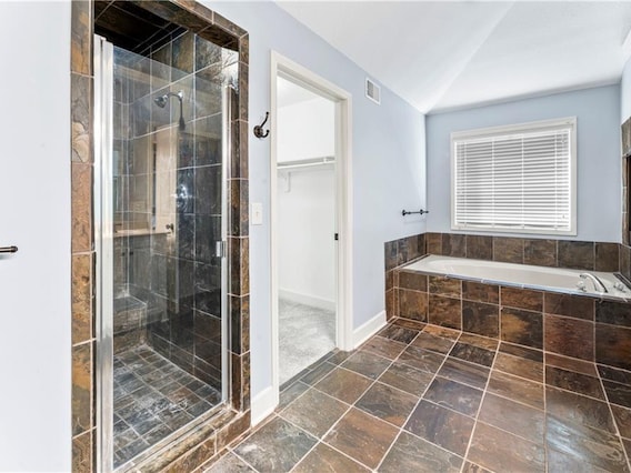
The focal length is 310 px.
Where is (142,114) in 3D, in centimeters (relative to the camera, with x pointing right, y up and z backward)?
(-111, 79, -206)

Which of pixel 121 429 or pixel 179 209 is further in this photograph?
pixel 179 209

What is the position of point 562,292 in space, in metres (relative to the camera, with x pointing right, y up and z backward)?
(1.96, -0.44, -2.36)

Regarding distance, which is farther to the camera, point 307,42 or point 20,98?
point 307,42

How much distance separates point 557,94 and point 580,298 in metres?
2.24

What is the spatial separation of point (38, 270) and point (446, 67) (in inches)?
132

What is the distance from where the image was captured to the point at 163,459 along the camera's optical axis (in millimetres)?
1379

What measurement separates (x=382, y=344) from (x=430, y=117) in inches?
117

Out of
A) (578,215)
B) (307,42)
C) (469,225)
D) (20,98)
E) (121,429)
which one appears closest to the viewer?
(20,98)

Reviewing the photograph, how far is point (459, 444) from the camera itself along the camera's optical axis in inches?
59.6

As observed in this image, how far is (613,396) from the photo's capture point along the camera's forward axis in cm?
184

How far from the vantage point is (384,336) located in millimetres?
2783

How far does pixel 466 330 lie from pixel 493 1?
2651mm

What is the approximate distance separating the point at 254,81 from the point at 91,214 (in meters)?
1.06

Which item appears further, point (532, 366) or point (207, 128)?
point (532, 366)

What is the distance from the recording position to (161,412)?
1.77 m

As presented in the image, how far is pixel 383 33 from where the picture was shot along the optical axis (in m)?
2.29

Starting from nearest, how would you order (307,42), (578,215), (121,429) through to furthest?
(121,429)
(307,42)
(578,215)

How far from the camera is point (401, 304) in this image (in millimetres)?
3177

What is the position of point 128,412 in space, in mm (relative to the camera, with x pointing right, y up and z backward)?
(-1026, -969, -1753)

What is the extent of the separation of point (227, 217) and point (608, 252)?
3672 mm

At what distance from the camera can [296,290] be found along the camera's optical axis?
3.90m

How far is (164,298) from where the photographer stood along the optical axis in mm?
2262
